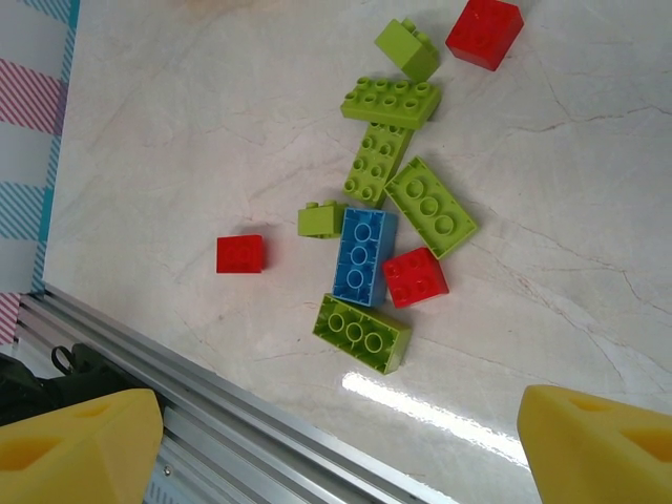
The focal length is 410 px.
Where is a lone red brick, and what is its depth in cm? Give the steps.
Position in the image: (240, 254)
Edge pixels: (242, 235), (242, 273)
Size in pixels = 273 - 235 = 38 px
Real size: about 3.2 cm
Distance = focal length * real size / size in pixels = 410 * 3.2 / 38 = 34.5 cm
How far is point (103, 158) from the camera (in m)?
0.534
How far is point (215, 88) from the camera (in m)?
0.412
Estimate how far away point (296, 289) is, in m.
0.339
